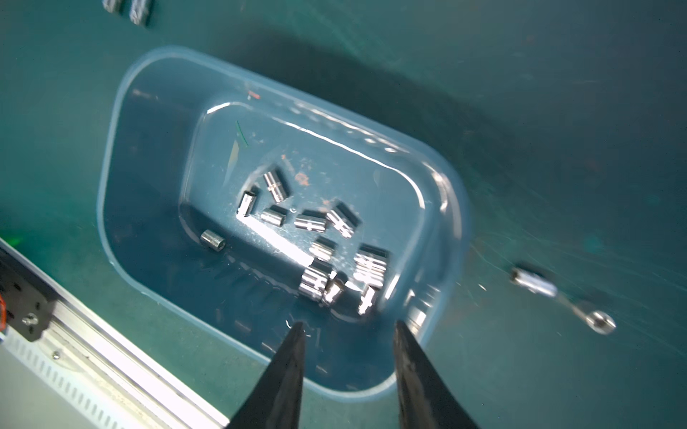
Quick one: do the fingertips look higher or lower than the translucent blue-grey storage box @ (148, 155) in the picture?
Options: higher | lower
lower
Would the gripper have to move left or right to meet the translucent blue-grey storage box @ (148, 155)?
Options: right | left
left
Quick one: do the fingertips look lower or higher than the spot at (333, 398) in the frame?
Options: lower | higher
higher
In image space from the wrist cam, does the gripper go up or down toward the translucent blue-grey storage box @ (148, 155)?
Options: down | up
up
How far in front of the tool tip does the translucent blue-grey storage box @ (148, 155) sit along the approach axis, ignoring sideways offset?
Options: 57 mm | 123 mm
123 mm
